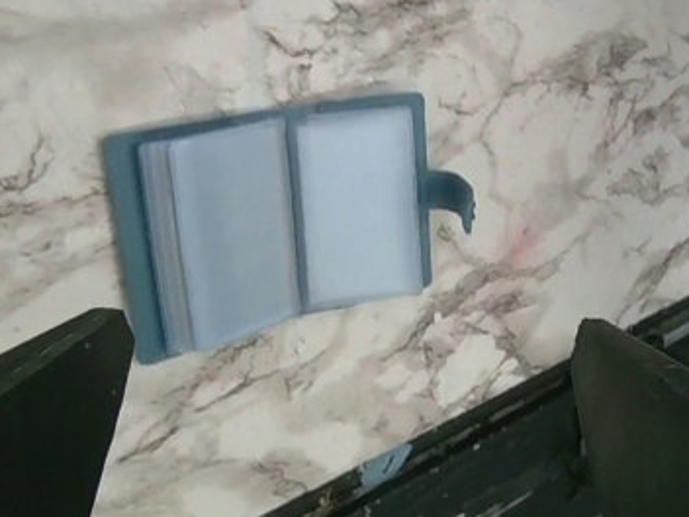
Which is farther from the spot the photo was taken from, point x=552, y=396 or point x=18, y=75?
Point x=552, y=396 is farther.
Between point x=108, y=361 and point x=275, y=183, which is nearer the lens?
Point x=108, y=361 is in front.
Camera distance of point x=566, y=516 in centimeters?
Point x=566, y=516 sits about 58.4 centimetres away.
What is the depth value of point x=500, y=433 in centimeters?
The camera is 51.7 centimetres from point x=500, y=433.
Give me the depth of point x=554, y=331. Use centimeters.
The depth is 52.2 centimetres.
